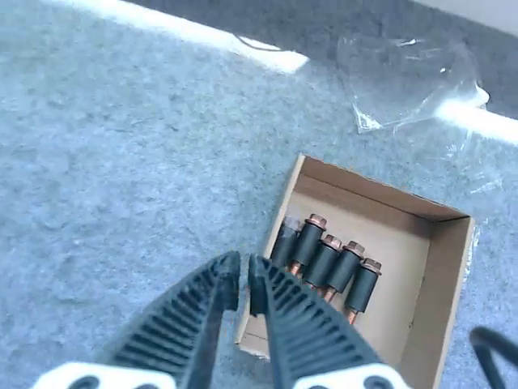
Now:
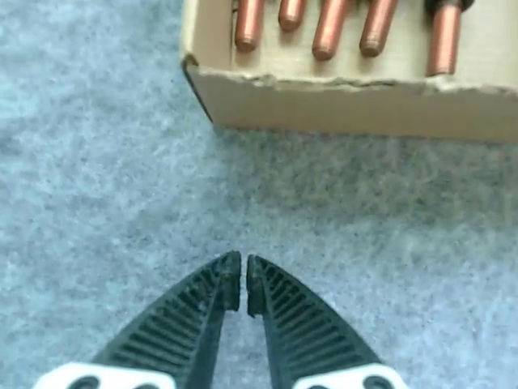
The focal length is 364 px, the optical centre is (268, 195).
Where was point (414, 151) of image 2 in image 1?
hidden
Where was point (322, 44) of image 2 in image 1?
hidden
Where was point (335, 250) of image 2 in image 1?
out of view
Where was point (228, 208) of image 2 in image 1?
[228, 374]
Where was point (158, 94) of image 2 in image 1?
hidden
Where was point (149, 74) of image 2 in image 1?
hidden
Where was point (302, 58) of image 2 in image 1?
hidden
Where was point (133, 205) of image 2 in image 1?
hidden
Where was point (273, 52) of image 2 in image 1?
hidden
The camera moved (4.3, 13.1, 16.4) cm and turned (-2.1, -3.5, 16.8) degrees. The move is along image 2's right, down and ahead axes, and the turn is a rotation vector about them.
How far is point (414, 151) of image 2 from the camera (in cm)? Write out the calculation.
Same point in image 1: hidden, so can't triangulate
Depth ≈ 14.3 cm
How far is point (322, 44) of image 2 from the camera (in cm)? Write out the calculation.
Same point in image 1: hidden, so can't triangulate
Depth ≈ 13.9 cm
